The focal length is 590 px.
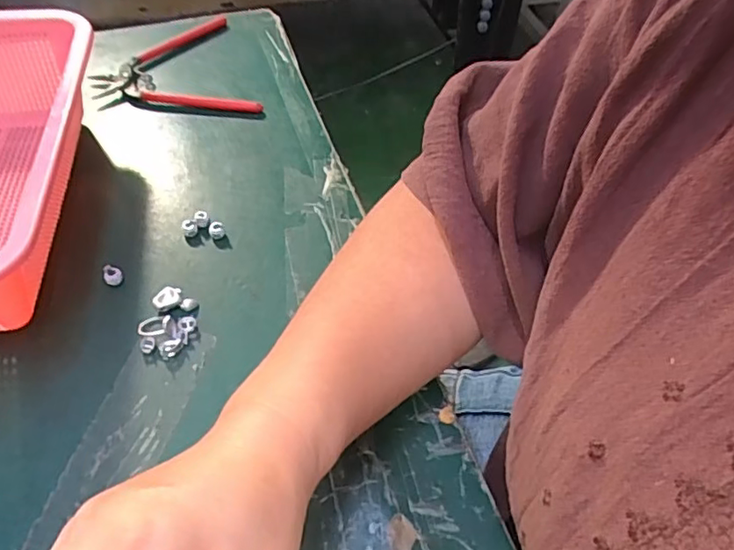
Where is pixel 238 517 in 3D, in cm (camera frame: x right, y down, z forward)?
(-4.0, 7.6, 18.3)

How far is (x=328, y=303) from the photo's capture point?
27.8cm

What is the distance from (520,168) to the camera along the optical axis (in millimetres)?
261

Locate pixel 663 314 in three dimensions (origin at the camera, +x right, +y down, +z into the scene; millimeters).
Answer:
(95, 13, 191)

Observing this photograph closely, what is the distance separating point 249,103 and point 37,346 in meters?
0.248

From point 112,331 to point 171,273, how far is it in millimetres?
50

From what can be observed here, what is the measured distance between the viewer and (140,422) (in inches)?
12.07

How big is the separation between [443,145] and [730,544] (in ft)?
0.676

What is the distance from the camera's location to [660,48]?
18.7cm

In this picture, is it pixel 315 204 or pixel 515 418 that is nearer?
pixel 515 418

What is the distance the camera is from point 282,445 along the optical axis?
0.215 metres

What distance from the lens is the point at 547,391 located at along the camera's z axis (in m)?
0.237

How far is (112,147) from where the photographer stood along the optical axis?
0.480 m

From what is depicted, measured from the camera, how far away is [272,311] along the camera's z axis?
353mm

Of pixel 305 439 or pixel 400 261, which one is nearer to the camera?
pixel 305 439

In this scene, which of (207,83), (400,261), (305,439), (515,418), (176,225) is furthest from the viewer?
(207,83)

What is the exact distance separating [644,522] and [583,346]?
0.197 ft

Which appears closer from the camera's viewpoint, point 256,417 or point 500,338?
point 256,417

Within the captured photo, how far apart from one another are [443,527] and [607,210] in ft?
0.535

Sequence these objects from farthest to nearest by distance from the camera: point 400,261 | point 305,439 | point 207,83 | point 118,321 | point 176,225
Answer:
point 207,83, point 176,225, point 118,321, point 400,261, point 305,439

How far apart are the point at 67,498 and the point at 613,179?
279 mm

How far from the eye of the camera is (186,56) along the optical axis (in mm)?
524

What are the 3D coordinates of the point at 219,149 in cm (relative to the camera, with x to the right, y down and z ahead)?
(-11.2, -9.5, 44.8)
